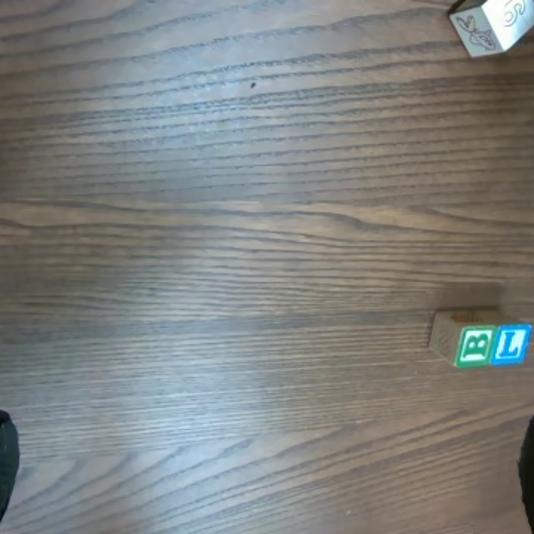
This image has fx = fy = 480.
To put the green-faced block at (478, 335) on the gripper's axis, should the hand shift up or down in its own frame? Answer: down
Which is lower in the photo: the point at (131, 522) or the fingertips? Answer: The point at (131, 522)
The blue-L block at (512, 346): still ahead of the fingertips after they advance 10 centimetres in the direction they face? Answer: Yes
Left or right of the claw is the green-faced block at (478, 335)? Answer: right
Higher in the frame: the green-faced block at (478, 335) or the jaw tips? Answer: The green-faced block at (478, 335)
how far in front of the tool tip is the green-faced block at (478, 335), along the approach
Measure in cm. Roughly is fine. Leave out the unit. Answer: 20
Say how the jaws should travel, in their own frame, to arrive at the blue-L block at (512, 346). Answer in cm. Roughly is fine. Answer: 18 to the right, 12 down, 21 forward
